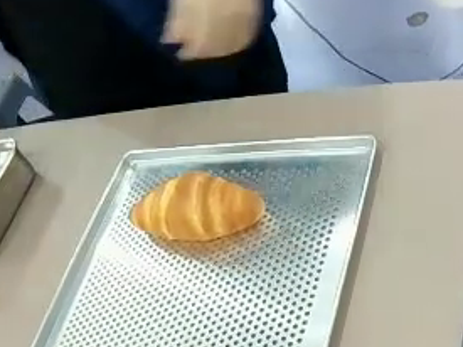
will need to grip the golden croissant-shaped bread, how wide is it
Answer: around 6.4cm
